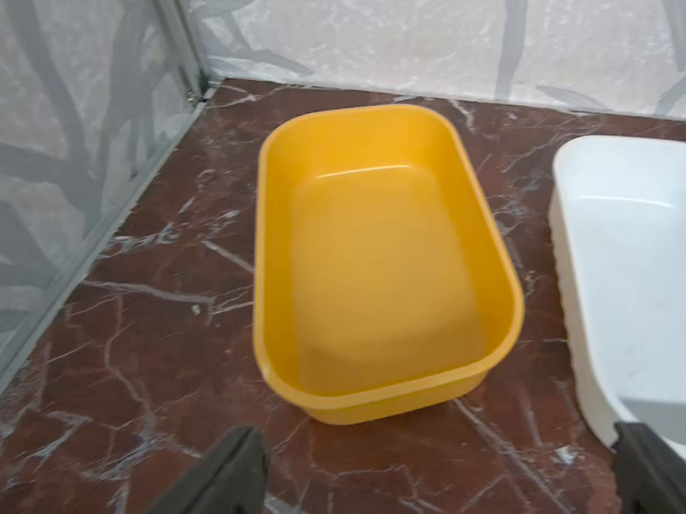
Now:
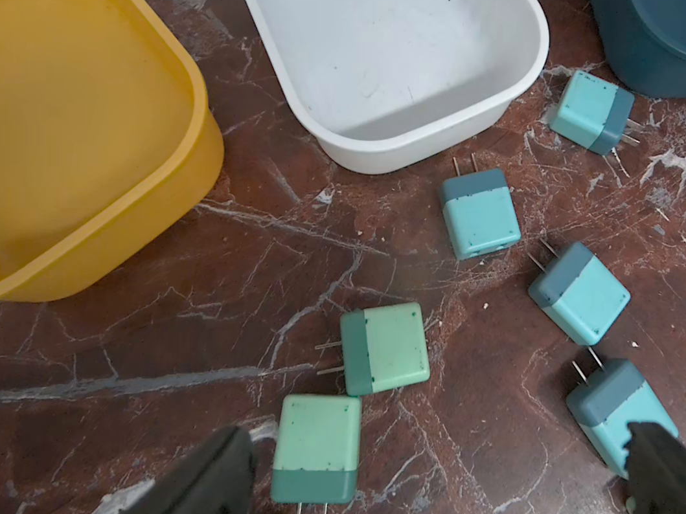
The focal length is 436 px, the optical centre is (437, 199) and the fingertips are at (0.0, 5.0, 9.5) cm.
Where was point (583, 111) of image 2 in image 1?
out of view
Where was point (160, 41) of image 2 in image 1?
[493, 258]
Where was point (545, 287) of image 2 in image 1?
out of view
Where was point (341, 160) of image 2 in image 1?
[596, 425]
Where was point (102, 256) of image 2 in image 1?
[381, 409]
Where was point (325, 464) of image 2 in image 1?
out of view
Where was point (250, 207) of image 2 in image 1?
[494, 425]
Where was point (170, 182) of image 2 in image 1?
[470, 379]
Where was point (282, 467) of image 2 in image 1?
out of view
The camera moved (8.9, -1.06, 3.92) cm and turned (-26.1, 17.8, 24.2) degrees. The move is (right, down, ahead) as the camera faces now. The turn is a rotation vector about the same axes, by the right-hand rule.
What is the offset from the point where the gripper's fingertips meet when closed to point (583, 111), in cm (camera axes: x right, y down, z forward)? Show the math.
In image 1: out of view, so can't triangulate
Estimated depth ≈ 29.8 cm
Right of the camera ≈ 10.0 cm
Down from the camera ≈ -5.7 cm
From the fingertips = (right, down, depth) − fingertips = (10.0, -5.7, 29.8) − (0.0, 5.0, 9.5) = (10.0, -10.7, 20.3) cm
Between the fingers? no
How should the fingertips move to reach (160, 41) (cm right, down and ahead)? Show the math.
In image 1: (493, 258)
Lens distortion: small
With the camera's turn undone = (493, 258) rotated by (26.1, -17.8, -24.2) degrees = (334, 58)
Disparity in x = 334 − 160 = 174 px
Pixels from centre = 334 − 437 = -103 px
Depth = (focal length × move right − pixels from centre × move ahead) ÷ disparity = (436 × 8.9 − (-103) × 3.92) ÷ 174 = (3880.4 − (-403.76)) ÷ 174 = 4284.16 ÷ 174 = 24.6 cm
Right of the camera ≈ -15.7 cm
Down from the camera ≈ -8.4 cm
From the fingertips = (right, down, depth) − fingertips = (-15.7, -8.4, 24.6) − (0.0, 5.0, 9.5) = (-15.7, -13.4, 15.1) cm
Between the fingers? no
